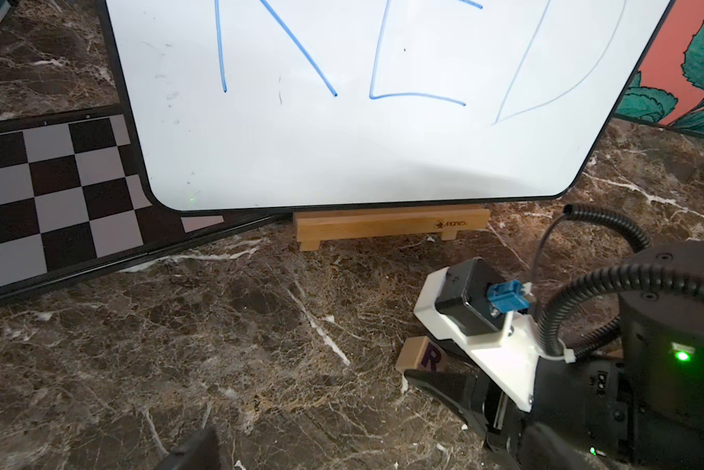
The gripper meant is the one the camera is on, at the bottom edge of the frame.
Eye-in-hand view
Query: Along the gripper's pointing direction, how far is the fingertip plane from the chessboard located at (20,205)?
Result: About 18.9 cm.
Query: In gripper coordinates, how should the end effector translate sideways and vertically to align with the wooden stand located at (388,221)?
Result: Right 2.1 cm / down 3.7 cm.
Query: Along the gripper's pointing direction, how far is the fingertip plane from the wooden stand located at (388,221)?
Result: About 22.6 cm.
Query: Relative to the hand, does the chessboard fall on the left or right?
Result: Left.
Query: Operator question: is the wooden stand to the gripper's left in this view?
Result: Nope.
